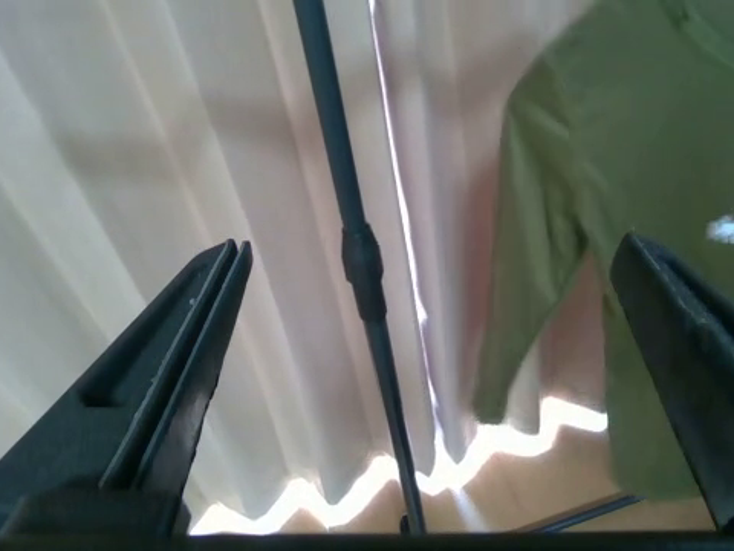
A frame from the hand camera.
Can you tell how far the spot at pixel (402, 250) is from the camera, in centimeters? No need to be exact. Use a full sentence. The spot at pixel (402, 250) has a depth from the camera of 79cm.
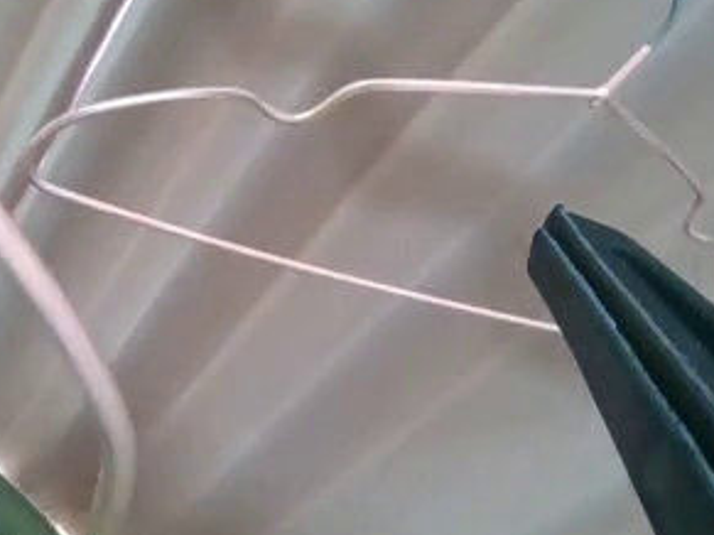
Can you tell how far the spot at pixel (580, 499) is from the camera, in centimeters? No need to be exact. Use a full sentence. The spot at pixel (580, 499) has a depth from the camera of 73cm.
